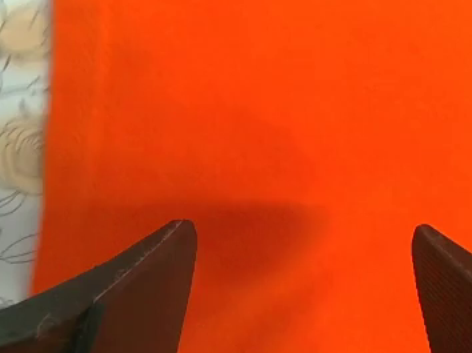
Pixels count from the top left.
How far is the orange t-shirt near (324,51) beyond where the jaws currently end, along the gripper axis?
Close to 86 mm.
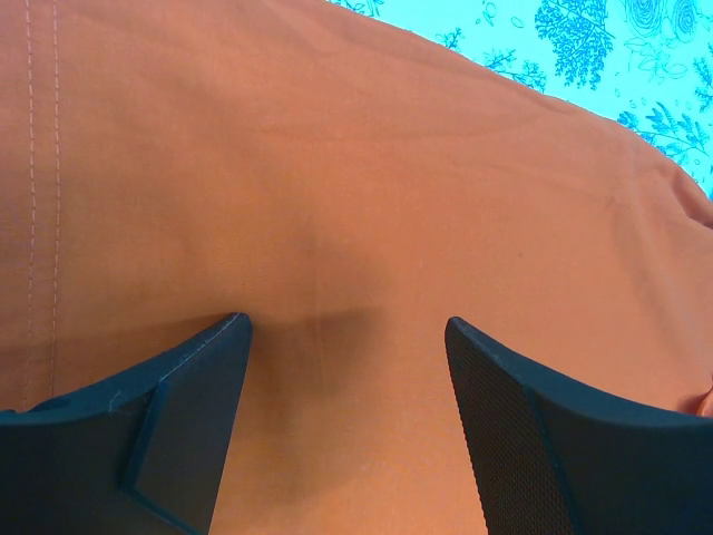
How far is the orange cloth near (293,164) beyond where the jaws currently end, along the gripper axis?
Close to 46 mm.
